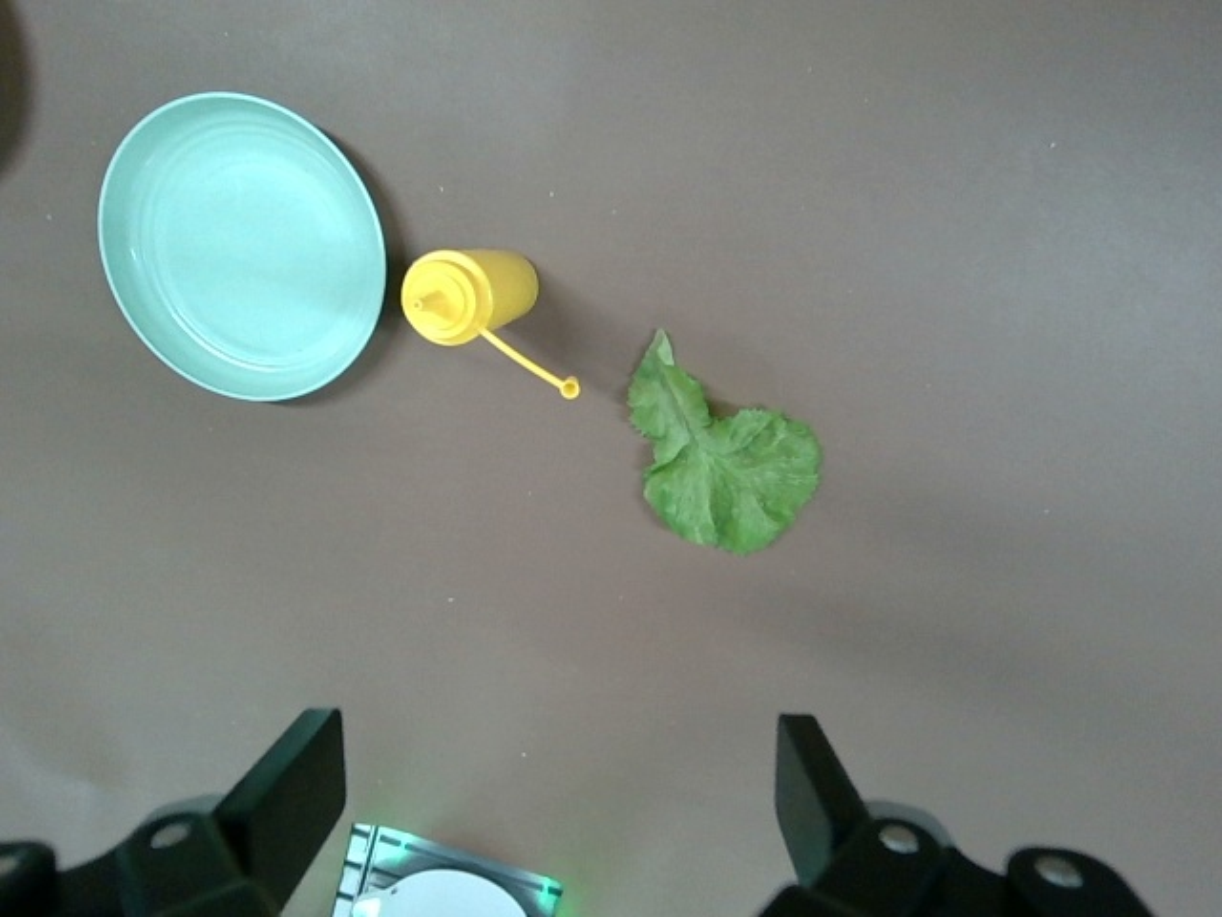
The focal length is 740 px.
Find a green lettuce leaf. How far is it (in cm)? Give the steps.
Location: (728, 478)
Edges: (629, 405), (795, 514)
Span in the image = sqrt((795 - 629)^2 + (514 - 405)^2) = 199 px
Real span ≈ 14.3 cm
Depth = focal length * real span / span in the image = 740 * 14.3 / 199 = 53.2 cm
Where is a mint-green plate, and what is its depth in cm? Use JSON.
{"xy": [239, 230], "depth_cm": 50.7}
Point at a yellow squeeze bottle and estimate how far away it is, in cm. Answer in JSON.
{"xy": [461, 295], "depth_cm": 36.2}
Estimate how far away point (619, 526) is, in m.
0.55
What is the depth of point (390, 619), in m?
0.59
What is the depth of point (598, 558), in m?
0.56
